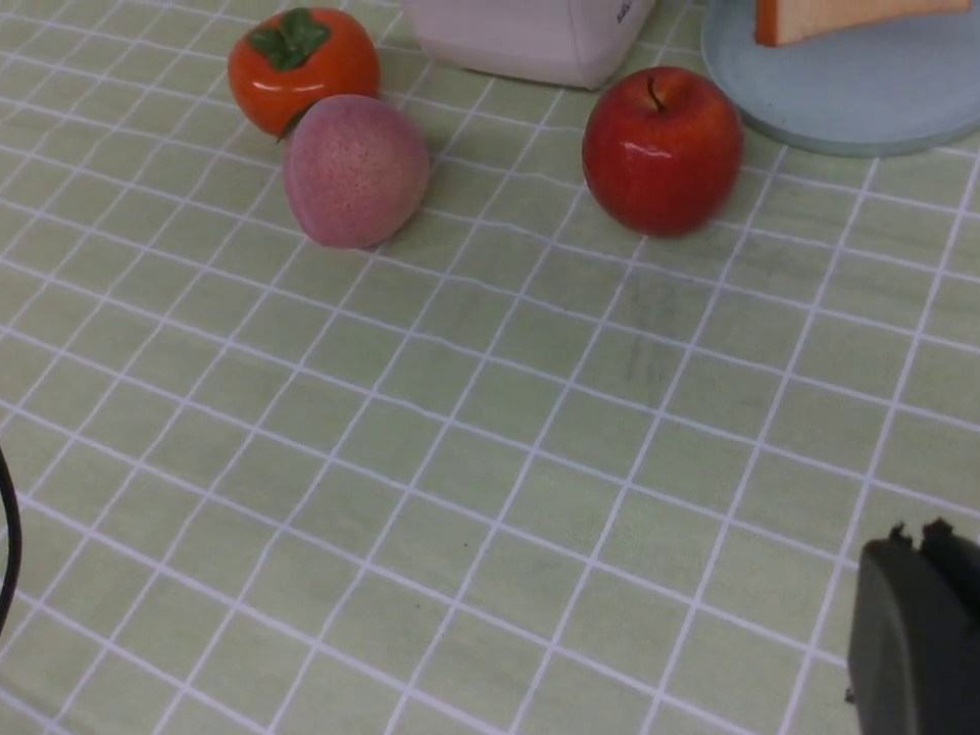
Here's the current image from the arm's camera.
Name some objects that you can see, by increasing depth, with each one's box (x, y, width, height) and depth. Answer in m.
red apple: [582, 67, 161, 171]; 0.437 m
pink peach: [282, 95, 147, 154]; 0.477 m
orange persimmon: [228, 7, 153, 131]; 0.544 m

